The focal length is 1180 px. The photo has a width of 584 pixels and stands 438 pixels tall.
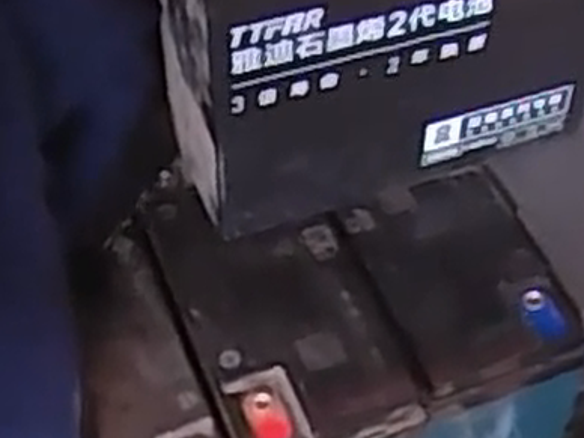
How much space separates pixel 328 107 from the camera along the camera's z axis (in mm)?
483

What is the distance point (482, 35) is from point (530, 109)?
6.2 centimetres

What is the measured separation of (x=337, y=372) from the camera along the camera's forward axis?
0.482m

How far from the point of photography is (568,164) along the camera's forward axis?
23.02 inches

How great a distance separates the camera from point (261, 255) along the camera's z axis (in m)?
0.521

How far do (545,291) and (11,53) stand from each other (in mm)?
242

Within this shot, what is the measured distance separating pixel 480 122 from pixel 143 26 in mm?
157

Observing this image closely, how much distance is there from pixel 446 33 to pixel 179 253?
0.149 m

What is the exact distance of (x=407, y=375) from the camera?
48.2 cm

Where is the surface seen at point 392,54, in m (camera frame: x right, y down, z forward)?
(0.041, -0.066, 0.473)

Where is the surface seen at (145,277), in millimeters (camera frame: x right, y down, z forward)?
(-62, 25, 507)

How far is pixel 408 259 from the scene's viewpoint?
52.6 centimetres

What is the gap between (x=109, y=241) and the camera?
51.3 centimetres

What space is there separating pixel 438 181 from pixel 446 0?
11.0cm

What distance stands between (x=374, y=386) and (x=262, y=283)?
0.221 ft

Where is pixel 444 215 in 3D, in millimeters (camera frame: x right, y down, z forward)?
(72, -2, 557)

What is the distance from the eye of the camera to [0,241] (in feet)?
1.361

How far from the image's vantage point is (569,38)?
19.94 inches
